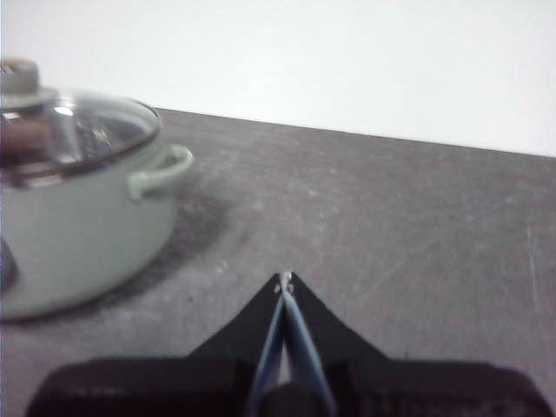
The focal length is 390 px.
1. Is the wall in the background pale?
Yes, the wall in the background is pale.
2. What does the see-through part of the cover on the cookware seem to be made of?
Clear glass
3. Looking at this photo, what's the depth of the lid near (82, 130)? Report lengths in centimeters. Tell me briefly.
The lid near (82, 130) sits about 44.2 centimeters away.
4. what's the real distance the lid near (82, 130) to the spot at pixel (539, 251)
Report lengths in centimeters. Tell me briefly.
About 53.7 centimeters.
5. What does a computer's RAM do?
Temporarily stores data in use
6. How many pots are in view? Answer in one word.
One
